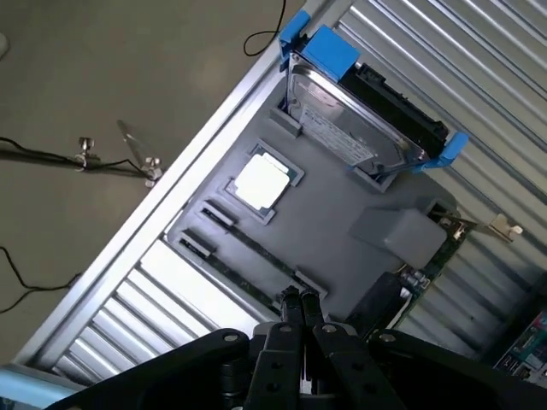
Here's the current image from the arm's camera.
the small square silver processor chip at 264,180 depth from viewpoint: 0.319 m
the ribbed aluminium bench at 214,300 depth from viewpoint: 0.347 m
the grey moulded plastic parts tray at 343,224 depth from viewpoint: 0.331 m
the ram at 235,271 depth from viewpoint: 0.335 m
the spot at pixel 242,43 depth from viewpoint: 1.225 m
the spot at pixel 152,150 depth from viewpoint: 1.229 m
